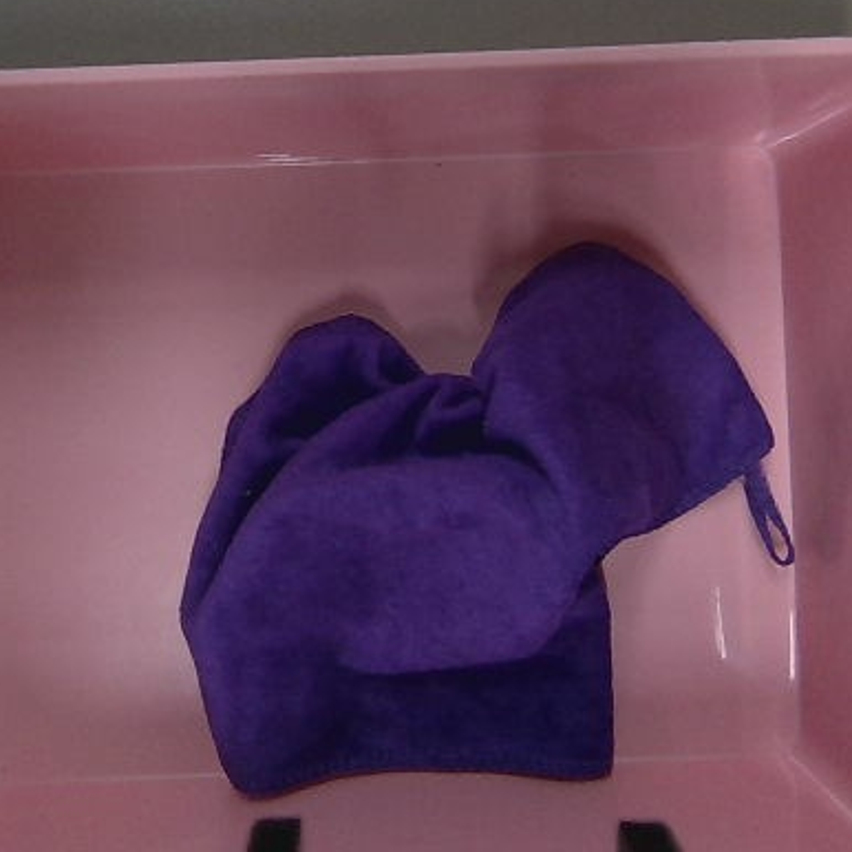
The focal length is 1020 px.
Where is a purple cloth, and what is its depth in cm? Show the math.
Position in the image: (393, 610)
Opposite edges: (187, 631), (762, 458)
Apparent size = √((762 − 187)² + (631 − 458)²) = 600 px
Real size ≈ 20.7 cm
Depth = focal length × real size / apparent size = 1020 × 20.7 / 600 = 35.2 cm
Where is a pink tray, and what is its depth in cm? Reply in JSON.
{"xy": [29, 277], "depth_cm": 36.8}
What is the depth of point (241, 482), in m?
0.35
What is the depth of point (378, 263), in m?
0.37
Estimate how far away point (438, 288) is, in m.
0.37
